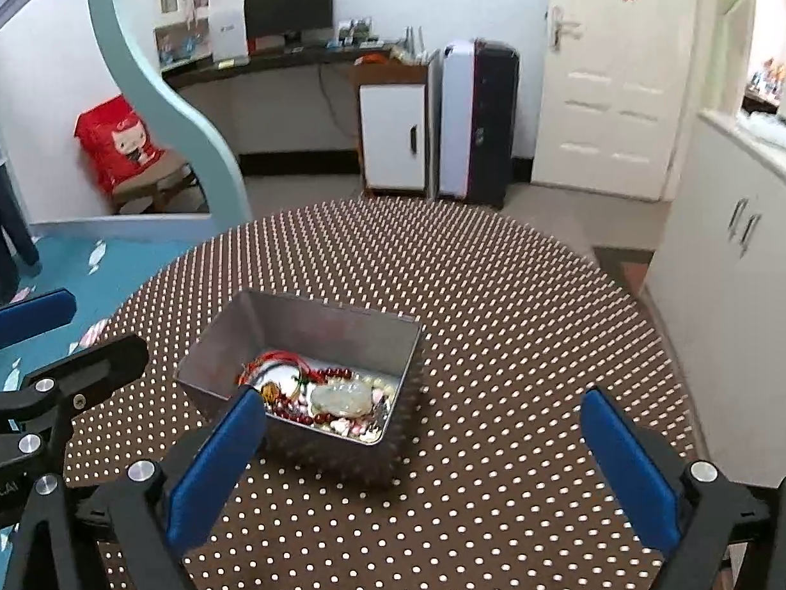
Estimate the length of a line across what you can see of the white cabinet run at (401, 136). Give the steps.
Real size ≈ 27.3 cm
Edge pixels: (361, 138), (426, 136)
Apparent size = √((426 − 361)² + (138 − 136)²) = 65 px
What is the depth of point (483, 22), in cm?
171.2
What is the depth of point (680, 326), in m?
1.070
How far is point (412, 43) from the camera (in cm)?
180.9
